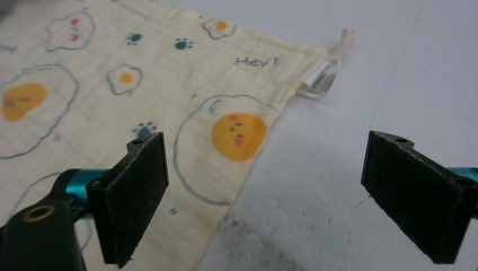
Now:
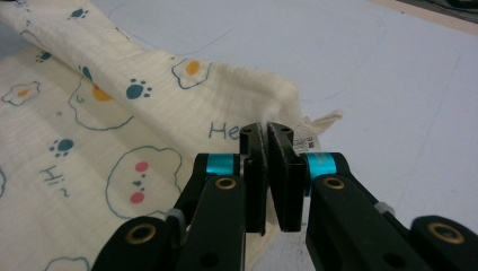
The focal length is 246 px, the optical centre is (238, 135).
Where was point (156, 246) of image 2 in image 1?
on the gripper
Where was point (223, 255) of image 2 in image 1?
on the gripper
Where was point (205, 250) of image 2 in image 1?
on the gripper
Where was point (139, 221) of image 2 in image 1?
on the gripper
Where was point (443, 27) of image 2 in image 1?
out of view
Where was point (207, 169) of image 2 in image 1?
on the gripper
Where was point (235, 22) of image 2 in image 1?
out of view
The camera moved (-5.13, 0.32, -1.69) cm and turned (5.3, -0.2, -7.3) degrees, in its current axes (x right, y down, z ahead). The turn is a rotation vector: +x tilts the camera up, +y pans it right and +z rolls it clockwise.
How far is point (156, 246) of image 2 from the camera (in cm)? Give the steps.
Match in image 1: it moves with the camera, so can't triangulate
Depth ≈ 5.1 cm
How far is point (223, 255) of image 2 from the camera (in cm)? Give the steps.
Match in image 1: it moves with the camera, so can't triangulate
Depth ≈ 4.7 cm
